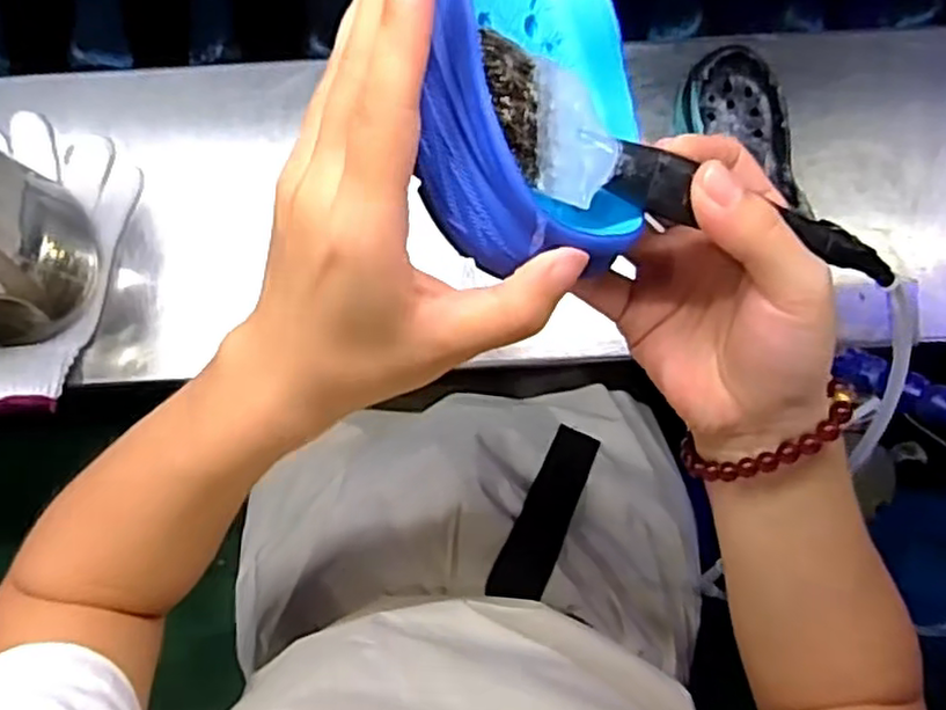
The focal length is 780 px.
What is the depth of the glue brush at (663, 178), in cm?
25.6
